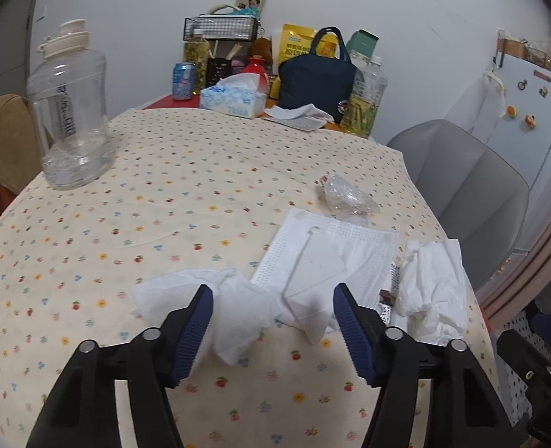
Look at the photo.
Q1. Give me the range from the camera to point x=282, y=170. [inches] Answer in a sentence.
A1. Point x=282, y=170 lies at roughly 13.4 inches from the camera.

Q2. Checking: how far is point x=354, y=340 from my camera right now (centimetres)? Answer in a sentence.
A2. In camera coordinates, point x=354, y=340 has a depth of 8.3 centimetres.

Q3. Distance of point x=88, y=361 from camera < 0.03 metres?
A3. Nope.

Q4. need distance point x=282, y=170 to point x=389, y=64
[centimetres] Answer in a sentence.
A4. Taking depth into account, point x=282, y=170 and point x=389, y=64 are 86.6 centimetres apart.

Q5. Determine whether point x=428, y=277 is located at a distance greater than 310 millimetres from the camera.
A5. Nope.

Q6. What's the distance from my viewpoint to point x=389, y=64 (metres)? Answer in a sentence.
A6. The camera sees point x=389, y=64 at a depth of 0.749 metres.

